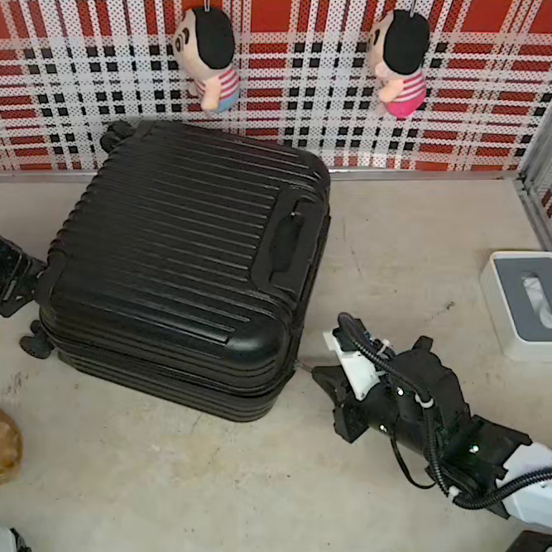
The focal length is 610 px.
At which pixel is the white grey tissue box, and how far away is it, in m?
(536, 312), 0.970 m
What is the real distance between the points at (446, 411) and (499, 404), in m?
0.36
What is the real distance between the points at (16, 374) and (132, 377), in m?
0.21
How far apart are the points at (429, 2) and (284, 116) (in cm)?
33.2
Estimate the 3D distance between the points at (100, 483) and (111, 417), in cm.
9.4
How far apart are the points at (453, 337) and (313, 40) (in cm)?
55.8
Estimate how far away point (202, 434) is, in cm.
90.0
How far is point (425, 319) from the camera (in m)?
1.02
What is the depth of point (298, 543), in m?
0.81
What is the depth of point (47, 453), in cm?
89.5
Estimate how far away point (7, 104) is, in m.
1.15
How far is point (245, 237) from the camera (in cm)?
86.9
